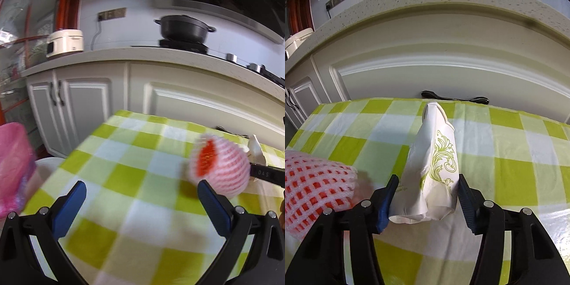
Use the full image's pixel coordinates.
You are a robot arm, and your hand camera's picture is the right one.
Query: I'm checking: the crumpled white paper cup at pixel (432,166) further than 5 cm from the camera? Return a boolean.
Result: true
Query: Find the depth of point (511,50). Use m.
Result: Approximately 0.139 m.
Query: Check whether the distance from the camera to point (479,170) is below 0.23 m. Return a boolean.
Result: true
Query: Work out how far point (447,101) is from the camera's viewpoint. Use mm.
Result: I'd say 220 mm.
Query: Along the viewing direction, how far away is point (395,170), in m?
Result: Roughly 0.145 m.
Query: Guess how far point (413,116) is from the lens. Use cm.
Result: It's about 20.1 cm away.
